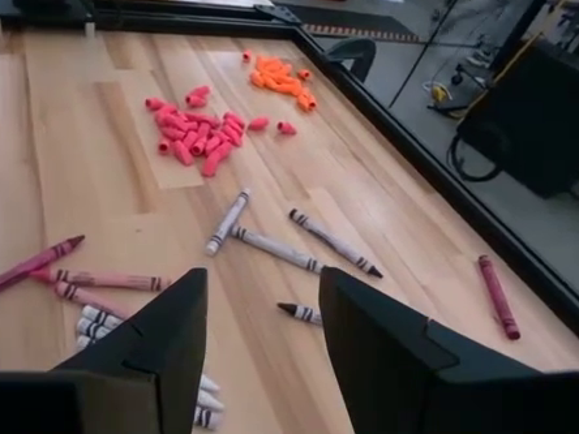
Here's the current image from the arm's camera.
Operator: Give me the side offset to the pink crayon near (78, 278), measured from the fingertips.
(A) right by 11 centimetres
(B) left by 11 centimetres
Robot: (B)
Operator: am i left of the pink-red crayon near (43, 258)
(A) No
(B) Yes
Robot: (A)
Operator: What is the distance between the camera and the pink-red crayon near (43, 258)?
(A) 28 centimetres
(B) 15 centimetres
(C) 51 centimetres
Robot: (A)
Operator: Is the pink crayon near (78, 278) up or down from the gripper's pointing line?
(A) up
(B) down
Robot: (B)
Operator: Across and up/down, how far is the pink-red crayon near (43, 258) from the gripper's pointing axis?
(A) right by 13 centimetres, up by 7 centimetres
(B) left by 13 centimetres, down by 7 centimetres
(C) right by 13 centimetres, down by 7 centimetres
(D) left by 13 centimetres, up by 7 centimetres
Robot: (B)
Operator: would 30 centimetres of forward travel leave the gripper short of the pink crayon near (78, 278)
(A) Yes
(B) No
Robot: (B)
